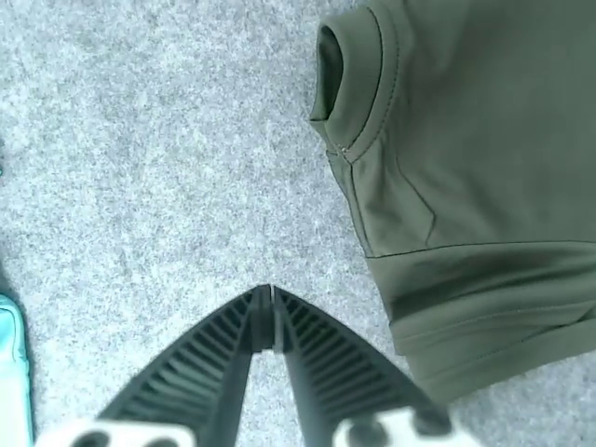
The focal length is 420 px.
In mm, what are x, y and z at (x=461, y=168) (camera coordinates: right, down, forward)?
(86, -29, 219)

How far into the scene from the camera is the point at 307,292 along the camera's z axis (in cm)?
23.8

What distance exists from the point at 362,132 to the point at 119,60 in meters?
0.129

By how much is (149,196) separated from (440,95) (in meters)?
0.161

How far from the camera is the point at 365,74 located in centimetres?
20.8

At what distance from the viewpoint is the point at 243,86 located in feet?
0.704

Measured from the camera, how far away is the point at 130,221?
0.234 metres

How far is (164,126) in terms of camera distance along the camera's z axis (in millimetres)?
221

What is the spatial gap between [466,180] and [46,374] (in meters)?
0.271

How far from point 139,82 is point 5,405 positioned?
0.219 metres

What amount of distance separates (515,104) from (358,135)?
80 mm

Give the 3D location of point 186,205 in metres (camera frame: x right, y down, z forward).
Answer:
(-0.060, -0.011, 0.230)

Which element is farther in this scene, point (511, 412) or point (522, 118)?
point (511, 412)

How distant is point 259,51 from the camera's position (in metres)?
0.211

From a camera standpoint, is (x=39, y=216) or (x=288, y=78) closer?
(x=288, y=78)

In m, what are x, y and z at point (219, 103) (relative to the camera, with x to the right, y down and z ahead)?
(-0.040, -0.062, 0.217)

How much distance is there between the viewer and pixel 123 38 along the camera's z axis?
213 millimetres

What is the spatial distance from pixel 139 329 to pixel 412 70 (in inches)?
8.17

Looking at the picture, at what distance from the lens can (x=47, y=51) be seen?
8.50 inches

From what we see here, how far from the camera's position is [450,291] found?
0.234 metres

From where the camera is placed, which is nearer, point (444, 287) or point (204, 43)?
point (204, 43)
